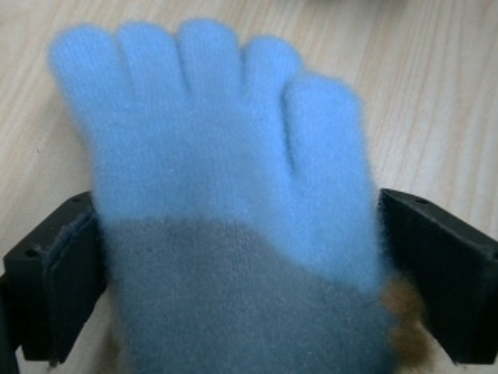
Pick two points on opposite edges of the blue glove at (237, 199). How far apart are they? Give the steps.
True size ≈ 6.9 cm
Edge pixels: (102, 220), (371, 179)
Apparent size = √((371 − 102)² + (220 − 179)²) = 272 px
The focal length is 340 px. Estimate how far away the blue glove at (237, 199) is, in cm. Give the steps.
Depth = focal length × true size / apparent size = 340 × 6.9 / 272 = 8.6 cm
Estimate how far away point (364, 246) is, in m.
0.08
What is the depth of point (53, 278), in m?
0.06
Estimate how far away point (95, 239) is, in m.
0.08
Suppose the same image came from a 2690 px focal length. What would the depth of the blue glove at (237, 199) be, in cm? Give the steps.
Depth = focal length × true size / apparent size = 2690 × 6.9 / 272 = 68.2 cm
